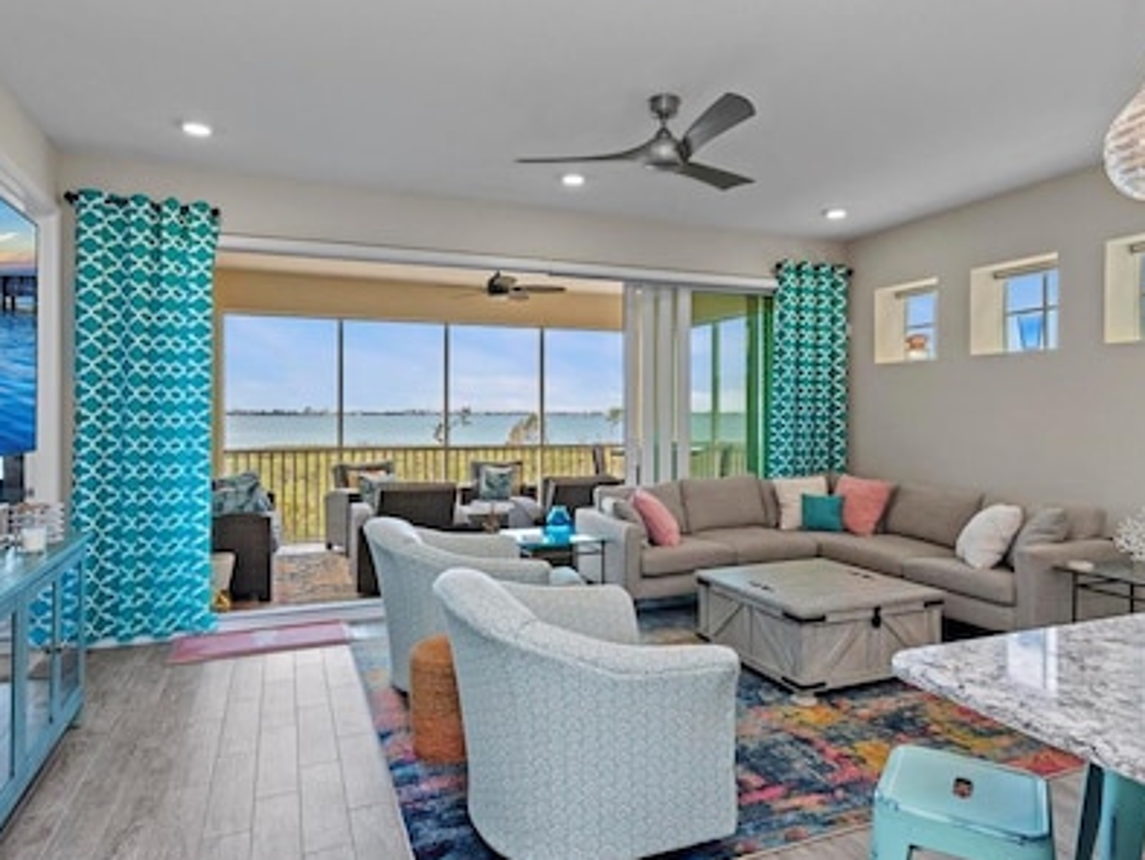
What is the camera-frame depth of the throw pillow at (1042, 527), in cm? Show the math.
Edges: (1015, 539), (1071, 532)
Actual span parallel to the image plane ≈ 31.8 cm
Span in the image = √((1071 − 1015)² + (539 − 532)²) = 56 px
Focal length ≈ 770 px
Depth = focal length × actual span ÷ span in the image = 770 × 31.8 ÷ 56 = 437.2 cm
